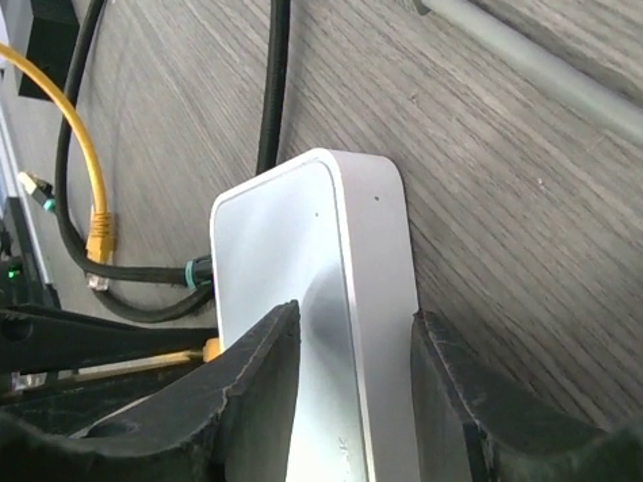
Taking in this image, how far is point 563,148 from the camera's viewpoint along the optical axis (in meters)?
0.120

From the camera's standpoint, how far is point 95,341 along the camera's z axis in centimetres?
19.9

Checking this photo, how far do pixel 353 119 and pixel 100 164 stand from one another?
0.797 ft

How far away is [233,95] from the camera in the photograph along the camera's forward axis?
0.235 m

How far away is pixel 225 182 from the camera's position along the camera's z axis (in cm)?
24.0

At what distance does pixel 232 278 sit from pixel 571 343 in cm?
10.5

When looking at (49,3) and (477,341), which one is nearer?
(477,341)

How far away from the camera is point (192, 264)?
244 mm

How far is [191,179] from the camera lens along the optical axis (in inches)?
10.45

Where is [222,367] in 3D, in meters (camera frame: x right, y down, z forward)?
(-0.017, 0.022, 0.103)

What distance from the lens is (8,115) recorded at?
0.605 m

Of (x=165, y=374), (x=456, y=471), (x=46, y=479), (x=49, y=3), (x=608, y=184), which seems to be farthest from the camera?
(x=49, y=3)

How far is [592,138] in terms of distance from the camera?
0.115 m

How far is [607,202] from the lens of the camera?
113 mm

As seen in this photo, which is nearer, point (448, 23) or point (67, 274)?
point (448, 23)

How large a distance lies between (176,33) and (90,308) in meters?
0.195

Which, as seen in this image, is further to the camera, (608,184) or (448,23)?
(448,23)

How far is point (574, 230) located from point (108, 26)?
323 mm

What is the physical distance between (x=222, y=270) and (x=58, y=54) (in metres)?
0.302

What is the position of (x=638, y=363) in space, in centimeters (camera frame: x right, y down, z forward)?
(6.1, 2.3, 10.7)

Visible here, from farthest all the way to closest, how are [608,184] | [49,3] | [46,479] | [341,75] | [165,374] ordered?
[49,3], [165,374], [341,75], [608,184], [46,479]

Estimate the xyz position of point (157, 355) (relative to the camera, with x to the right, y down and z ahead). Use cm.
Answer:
(-6.0, 4.3, 22.1)
